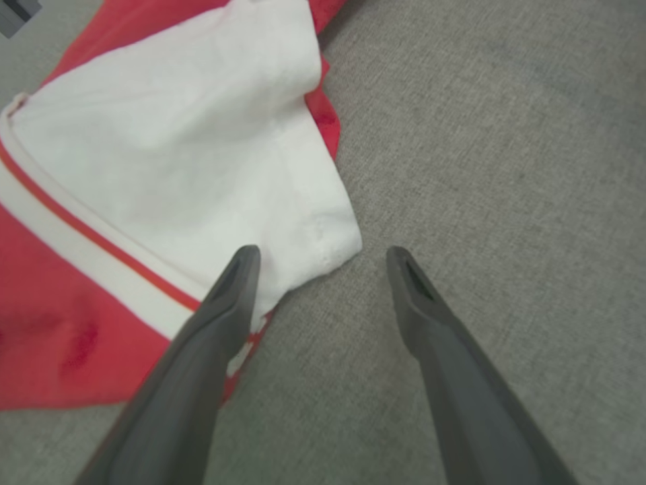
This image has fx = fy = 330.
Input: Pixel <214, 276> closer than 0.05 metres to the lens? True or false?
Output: false
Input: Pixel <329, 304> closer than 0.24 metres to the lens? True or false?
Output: true
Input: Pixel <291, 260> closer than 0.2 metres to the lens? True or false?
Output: true
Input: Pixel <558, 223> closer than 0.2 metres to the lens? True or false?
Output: true
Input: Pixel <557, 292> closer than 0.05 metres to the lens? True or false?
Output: false
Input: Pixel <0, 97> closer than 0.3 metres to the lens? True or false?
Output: true
